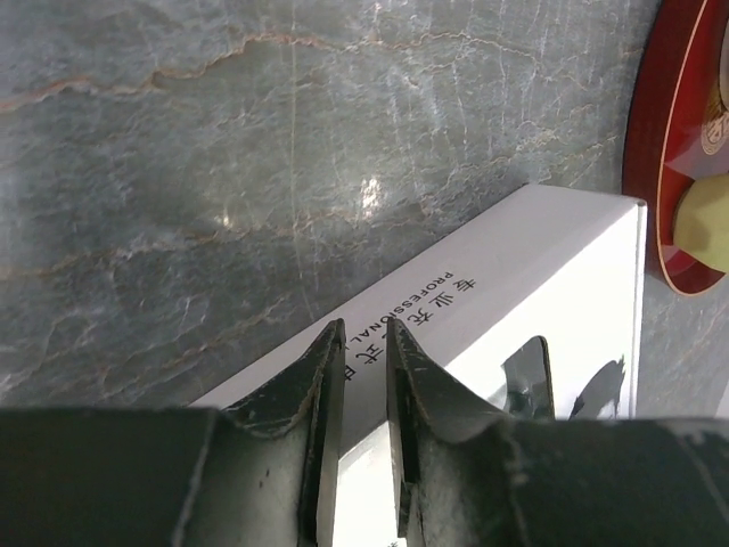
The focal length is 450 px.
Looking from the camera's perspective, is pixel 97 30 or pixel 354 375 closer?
pixel 97 30

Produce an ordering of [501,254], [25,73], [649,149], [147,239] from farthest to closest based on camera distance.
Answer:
[649,149] → [501,254] → [147,239] → [25,73]

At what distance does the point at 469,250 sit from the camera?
198mm

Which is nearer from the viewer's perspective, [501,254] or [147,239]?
[147,239]

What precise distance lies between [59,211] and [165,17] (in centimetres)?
6.1

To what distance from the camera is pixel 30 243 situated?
0.121 meters

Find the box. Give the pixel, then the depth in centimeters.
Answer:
(535, 262), 17.6 centimeters

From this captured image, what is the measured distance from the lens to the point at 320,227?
173mm

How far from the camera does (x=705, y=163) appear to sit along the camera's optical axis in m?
0.365

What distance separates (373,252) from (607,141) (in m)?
0.184

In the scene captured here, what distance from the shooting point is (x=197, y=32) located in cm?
12.9

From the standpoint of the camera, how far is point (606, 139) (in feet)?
0.898

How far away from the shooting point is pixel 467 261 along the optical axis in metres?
0.191

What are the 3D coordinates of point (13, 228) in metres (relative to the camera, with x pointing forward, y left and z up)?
(0.117, 0.095, 0.012)

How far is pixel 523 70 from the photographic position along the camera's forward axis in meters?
0.213

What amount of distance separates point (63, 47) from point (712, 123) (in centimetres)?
43.0

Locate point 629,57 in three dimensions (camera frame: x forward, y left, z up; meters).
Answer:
(0.262, -0.154, 0.129)

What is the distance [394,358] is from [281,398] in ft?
0.108
